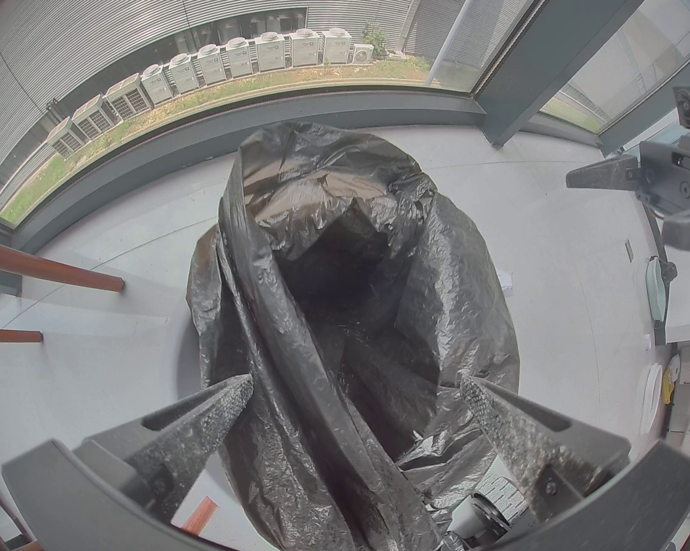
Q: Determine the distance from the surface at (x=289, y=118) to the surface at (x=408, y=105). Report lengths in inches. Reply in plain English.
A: They're about 11.0 inches apart.
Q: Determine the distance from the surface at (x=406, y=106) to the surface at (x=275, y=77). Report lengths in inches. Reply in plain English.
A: They're about 11.7 inches apart.
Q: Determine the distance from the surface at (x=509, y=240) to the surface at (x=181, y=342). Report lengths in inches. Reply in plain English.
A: They're about 27.5 inches apart.
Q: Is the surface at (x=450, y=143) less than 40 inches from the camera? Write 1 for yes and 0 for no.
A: 1
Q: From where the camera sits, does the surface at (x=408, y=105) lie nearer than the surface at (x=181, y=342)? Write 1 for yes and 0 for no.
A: 0
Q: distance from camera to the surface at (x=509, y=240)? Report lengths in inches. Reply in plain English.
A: 17.4 inches, roughly.
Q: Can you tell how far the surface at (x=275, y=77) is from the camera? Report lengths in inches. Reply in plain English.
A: It's roughly 13.3 inches from the lens.
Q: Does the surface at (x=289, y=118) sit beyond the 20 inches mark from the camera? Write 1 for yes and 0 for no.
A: 0
